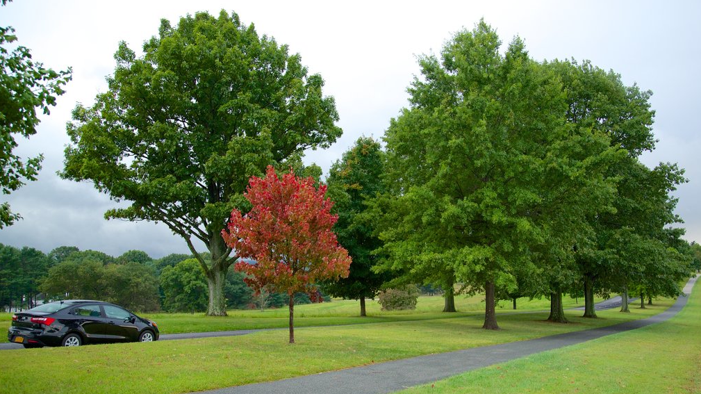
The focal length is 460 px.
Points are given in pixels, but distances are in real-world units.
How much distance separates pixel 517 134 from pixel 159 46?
21.4 meters

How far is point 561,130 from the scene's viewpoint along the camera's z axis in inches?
984

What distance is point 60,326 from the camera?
540 inches

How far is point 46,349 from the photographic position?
41.4 feet

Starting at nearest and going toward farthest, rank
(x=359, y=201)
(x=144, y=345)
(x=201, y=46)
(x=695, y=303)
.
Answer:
1. (x=144, y=345)
2. (x=201, y=46)
3. (x=359, y=201)
4. (x=695, y=303)

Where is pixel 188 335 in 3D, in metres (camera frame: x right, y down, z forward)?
(-6.67, 5.73, 19.07)

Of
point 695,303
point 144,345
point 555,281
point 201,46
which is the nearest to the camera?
point 144,345

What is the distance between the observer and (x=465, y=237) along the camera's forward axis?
25955 mm

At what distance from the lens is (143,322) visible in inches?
642

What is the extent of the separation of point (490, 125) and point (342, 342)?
14613 mm

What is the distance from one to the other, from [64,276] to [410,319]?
6515 cm

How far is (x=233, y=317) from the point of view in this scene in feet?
97.4

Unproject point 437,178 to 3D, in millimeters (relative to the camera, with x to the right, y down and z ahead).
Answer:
(4546, -943, 24204)

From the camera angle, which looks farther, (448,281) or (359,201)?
(359,201)

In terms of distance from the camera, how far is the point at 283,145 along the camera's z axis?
94.0ft

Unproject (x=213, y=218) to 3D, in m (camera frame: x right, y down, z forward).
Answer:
(-7.55, 1.19, 25.56)

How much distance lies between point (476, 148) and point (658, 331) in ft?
56.3

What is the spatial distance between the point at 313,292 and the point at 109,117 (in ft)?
58.1

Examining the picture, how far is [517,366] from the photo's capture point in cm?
1231

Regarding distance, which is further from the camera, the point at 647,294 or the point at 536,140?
the point at 647,294

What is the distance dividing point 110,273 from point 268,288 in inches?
2961

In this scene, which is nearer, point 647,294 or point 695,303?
point 647,294

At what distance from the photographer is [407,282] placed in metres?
31.8
